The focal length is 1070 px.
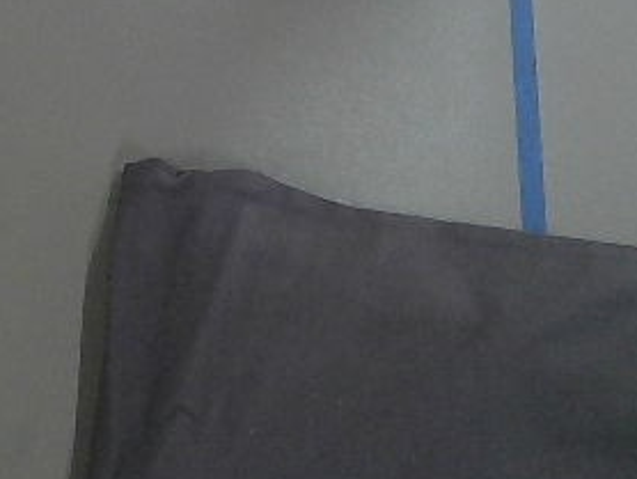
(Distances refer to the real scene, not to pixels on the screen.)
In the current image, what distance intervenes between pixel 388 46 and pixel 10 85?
0.460 feet

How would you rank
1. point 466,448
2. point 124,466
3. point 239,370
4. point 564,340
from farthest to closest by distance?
point 564,340
point 466,448
point 239,370
point 124,466

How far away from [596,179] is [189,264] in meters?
0.165

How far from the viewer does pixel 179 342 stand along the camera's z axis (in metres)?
0.334

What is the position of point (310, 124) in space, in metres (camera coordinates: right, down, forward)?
(-0.003, -0.040, 0.376)

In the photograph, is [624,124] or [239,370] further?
[624,124]

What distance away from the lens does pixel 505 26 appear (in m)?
0.417

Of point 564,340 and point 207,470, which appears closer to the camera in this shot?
point 207,470

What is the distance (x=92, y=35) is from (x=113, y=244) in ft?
0.244

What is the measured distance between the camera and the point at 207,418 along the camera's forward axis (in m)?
0.331

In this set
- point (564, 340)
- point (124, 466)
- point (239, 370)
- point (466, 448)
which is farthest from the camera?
point (564, 340)

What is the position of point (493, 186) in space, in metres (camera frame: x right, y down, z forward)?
(0.063, -0.019, 0.395)

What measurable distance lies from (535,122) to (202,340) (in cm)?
15.8

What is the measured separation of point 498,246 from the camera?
0.388 meters

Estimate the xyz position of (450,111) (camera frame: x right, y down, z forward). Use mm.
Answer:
(48, -48, 398)

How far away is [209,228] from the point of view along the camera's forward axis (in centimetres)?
34.8

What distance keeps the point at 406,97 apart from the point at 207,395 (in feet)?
0.442

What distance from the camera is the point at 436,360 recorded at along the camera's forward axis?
36.6 centimetres

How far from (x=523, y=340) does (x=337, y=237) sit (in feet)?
0.243

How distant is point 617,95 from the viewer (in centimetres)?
42.7

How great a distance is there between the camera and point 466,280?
379 mm

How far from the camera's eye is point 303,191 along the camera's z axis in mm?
365
